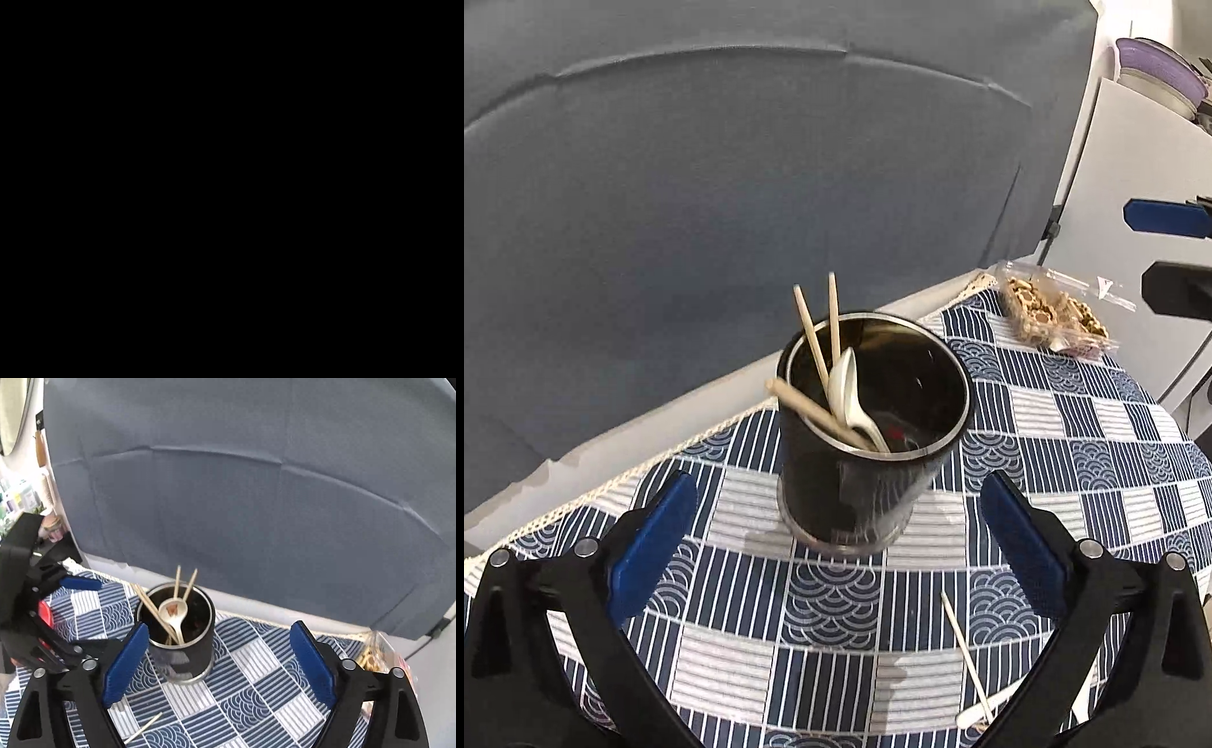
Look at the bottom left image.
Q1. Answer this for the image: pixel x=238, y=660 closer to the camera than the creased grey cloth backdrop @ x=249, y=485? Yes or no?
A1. No.

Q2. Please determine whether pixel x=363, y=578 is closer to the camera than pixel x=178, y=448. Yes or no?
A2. No.

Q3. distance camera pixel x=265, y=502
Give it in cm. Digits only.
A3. 29.2

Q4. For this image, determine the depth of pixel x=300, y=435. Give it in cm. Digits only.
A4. 21.2

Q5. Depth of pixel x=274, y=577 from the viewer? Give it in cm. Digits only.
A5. 38.7

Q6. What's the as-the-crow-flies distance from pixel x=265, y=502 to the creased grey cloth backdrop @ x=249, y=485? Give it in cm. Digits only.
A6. 3.6

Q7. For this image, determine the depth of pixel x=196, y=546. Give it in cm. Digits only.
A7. 38.9

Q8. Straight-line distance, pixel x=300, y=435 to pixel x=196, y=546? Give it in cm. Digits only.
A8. 27.6

